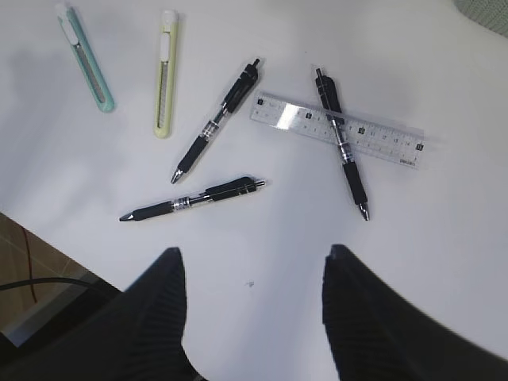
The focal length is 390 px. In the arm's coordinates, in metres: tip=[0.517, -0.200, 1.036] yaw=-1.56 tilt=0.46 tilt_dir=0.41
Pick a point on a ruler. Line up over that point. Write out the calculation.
Ruler: at (398, 144)
Where the gripper would land: (296, 200)
Gap right in the picture ≈ 0.090 m
Gap up in the picture ≈ 0.051 m
Picture right, in the arm's axes = (cos(yaw), sin(yaw)) = (cos(-1.56), sin(-1.56)) = (0.011, -1.000)
Picture up, in the arm's axes = (-sin(yaw), cos(yaw)) = (1.000, 0.011)
Move = gap right · picture right + gap up · picture up = 0.090 · (0.011, -1.000) + 0.051 · (1.000, 0.011) = (0.052, -0.089) m
Target = tip + move = (0.517, -0.200) + (0.052, -0.089) = (0.569, -0.289) m
Length of the move = √(0.052² + (-0.089)²) = 0.103 m
Already lined up (within 0.02 m)? 0.103 ≥ 0.02, so no
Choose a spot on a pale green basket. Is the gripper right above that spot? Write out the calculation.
Pale green basket: at (489, 13)
Where the gripper would land: (296, 200)
Gap right in the picture ≈ 0.159 m
Gap up in the picture ≈ 0.155 m
Picture right, in the arm's axes = (cos(yaw), sin(yaw)) = (cos(-1.56), sin(-1.56)) = (0.011, -1.000)
Picture up, in the arm's axes = (-sin(yaw), cos(yaw)) = (1.000, 0.011)
Move = gap right · picture right + gap up · picture up = 0.159 · (0.011, -1.000) + 0.155 · (1.000, 0.011) = (0.157, -0.157) m
Target = tip + move = (0.517, -0.200) + (0.157, -0.157) = (0.674, -0.357) m
Length of the move = √(0.157² + (-0.157)²) = 0.222 m
Lined up (within 0.02 m)? 0.222 ≥ 0.02, so no
